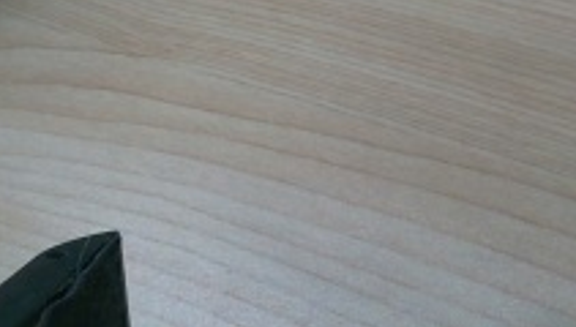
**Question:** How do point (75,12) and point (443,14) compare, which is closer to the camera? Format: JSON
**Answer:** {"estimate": "point (443,14)"}

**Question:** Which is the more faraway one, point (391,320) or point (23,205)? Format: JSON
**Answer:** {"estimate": "point (23,205)"}

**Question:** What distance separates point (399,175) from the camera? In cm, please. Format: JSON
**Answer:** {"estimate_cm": 13.8}

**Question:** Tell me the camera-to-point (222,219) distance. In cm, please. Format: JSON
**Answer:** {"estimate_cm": 14.1}

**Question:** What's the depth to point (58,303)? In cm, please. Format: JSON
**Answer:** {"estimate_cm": 7.1}

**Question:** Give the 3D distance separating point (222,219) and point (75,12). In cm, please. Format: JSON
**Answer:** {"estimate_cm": 9.5}

